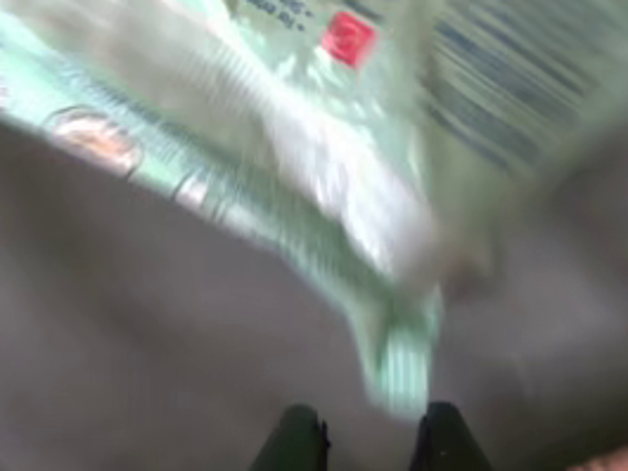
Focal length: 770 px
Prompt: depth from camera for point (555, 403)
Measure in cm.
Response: Roughly 15 centimetres.

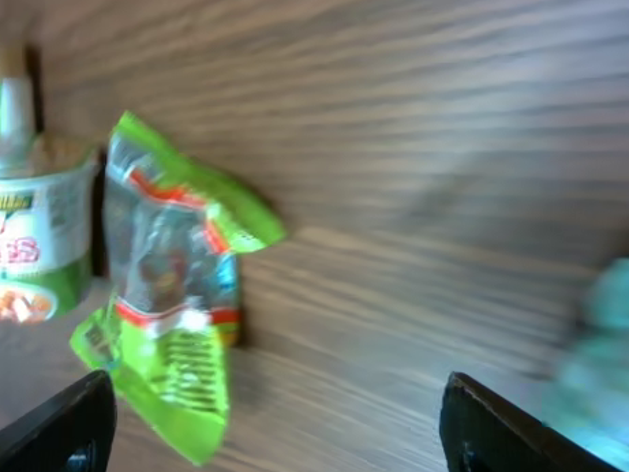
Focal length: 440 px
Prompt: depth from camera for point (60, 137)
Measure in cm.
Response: Roughly 30 centimetres.

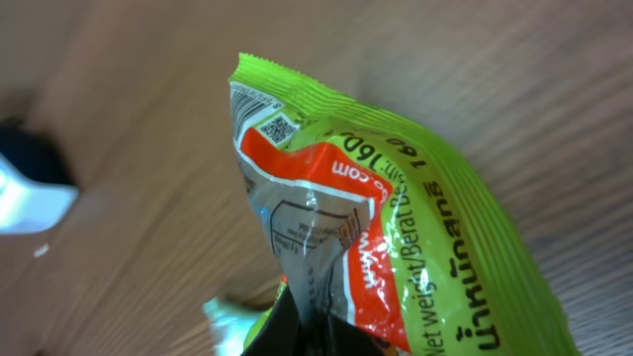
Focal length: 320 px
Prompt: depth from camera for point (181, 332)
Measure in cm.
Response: Roughly 32 centimetres.

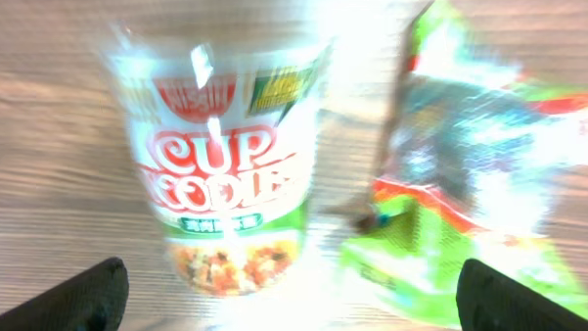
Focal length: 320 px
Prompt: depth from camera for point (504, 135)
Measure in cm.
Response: Roughly 18 centimetres.

